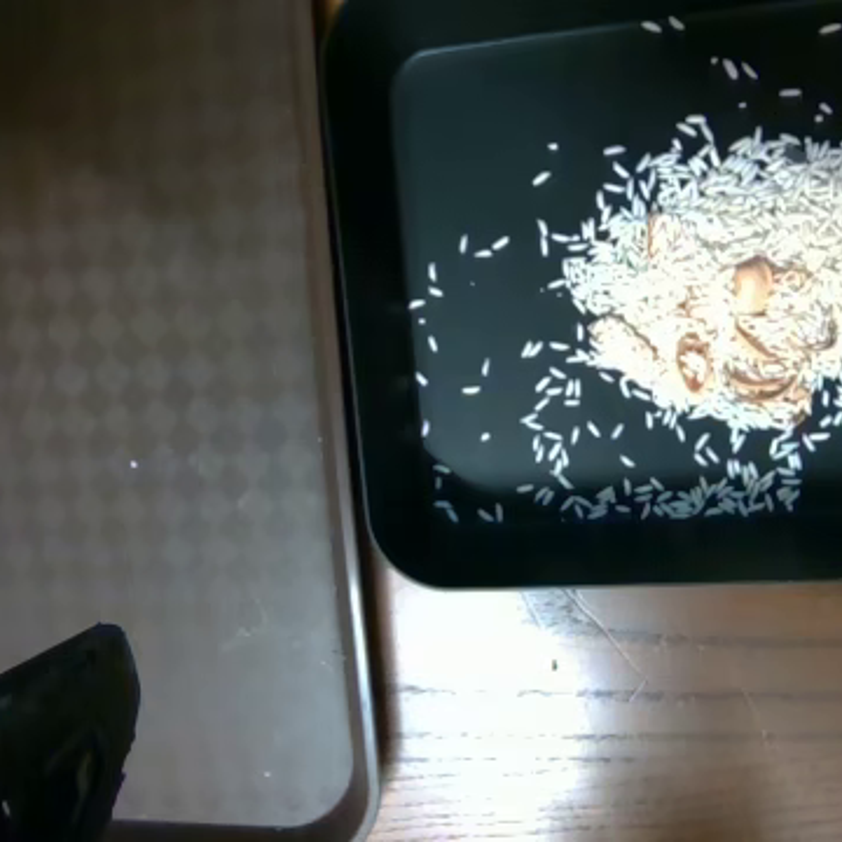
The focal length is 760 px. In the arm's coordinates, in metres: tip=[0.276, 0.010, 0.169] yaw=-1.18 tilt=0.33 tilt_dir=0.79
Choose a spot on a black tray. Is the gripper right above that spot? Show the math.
Black tray: pixel (468, 83)
Spot straight below the gripper: (559, 450)
Offset right in the picture ≈ -0.033 m
Offset up in the picture ≈ 0.126 m
Picture right, in the arm's axes = (cos(yaw), sin(yaw)) = (cos(-1.18), sin(-1.18)) = (0.381, -0.925)
Picture up, in the arm's axes = (-sin(yaw), cos(yaw)) = (0.925, 0.381)
Move = offset right × picture right + offset up × picture up = -0.033 × (0.381, -0.925) + 0.126 × (0.925, 0.381) = (0.104, 0.079) m
Target = tip + move = (0.276, 0.010) + (0.104, 0.079) = (0.380, 0.089) m
Distance to move = √(0.104² + 0.079²) = 0.131 m
Lined up (within 0.02 m)? 0.131 ≥ 0.02, so no
